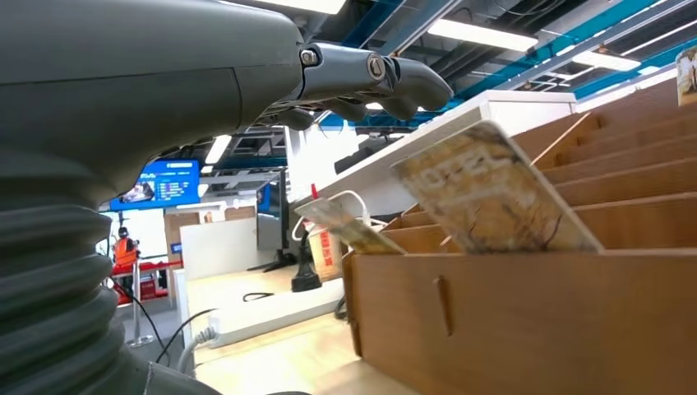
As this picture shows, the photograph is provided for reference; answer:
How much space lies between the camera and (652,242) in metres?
0.111

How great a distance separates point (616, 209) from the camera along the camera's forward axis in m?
0.119

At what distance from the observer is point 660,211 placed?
10.9 cm

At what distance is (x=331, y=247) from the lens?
832 mm
